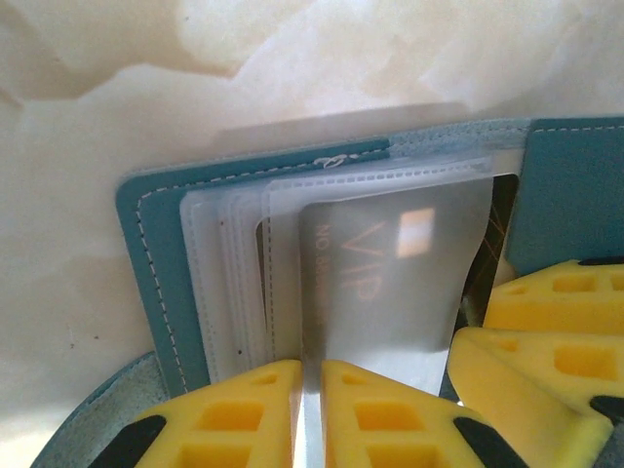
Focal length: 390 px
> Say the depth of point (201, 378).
3.5 inches
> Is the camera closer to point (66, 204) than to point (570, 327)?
yep
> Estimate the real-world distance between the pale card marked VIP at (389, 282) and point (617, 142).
2.9 inches
